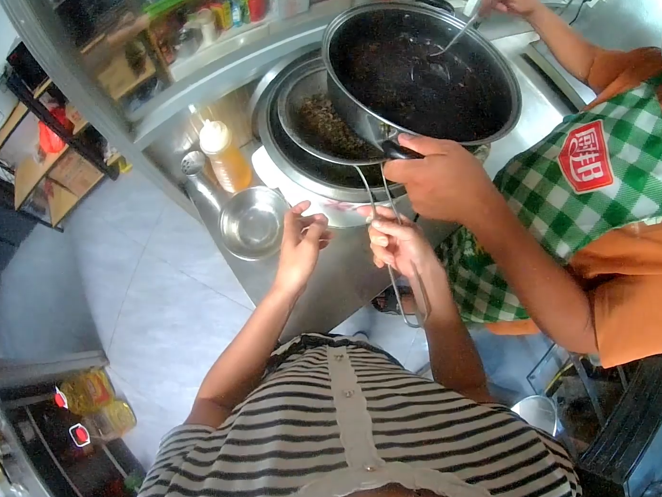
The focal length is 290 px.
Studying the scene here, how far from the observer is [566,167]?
0.313 metres

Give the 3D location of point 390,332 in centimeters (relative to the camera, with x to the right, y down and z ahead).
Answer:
(30.2, 43.4, 145.4)

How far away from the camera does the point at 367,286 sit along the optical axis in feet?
4.436

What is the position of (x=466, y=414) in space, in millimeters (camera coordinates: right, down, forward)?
(121, 156, 219)

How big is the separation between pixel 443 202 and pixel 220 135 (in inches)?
16.15

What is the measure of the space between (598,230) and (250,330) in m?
0.465

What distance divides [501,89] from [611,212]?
0.293 m

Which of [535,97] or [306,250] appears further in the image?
[535,97]

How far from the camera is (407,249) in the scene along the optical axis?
40.0 cm

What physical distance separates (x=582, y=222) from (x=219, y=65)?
633mm

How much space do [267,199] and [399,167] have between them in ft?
1.231

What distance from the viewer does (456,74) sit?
0.434 metres

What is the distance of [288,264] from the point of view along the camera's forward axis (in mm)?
371

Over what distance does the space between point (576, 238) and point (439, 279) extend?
0.681 ft

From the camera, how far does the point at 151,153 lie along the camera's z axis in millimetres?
483

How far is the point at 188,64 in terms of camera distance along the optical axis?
1.097 meters

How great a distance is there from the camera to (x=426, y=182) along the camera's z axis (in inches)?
11.55

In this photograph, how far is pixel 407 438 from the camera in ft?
0.666

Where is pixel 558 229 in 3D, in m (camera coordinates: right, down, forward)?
(0.315, -0.024, 0.319)

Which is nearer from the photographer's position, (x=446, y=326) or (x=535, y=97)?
(x=446, y=326)
